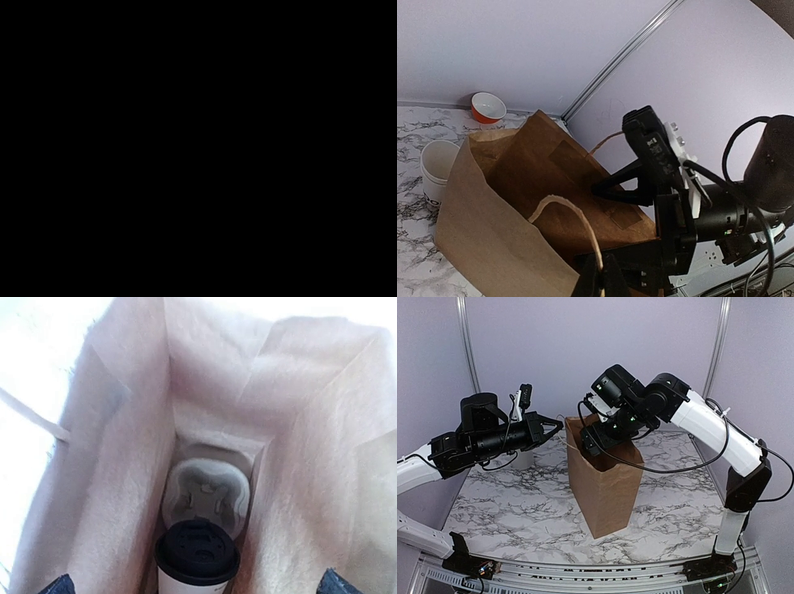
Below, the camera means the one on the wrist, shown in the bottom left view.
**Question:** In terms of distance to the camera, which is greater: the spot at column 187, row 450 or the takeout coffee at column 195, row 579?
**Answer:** My answer is the spot at column 187, row 450.

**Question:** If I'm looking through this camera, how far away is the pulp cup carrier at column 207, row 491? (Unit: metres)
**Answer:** The depth is 0.350 m.

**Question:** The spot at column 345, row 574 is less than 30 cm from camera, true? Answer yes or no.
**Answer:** yes

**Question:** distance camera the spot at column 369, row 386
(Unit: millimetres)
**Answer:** 127 mm or so.

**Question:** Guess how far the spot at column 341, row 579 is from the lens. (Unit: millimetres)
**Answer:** I'd estimate 81 mm.

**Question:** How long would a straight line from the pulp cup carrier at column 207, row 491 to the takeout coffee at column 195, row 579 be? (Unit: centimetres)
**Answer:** Looks like 13.5 cm.

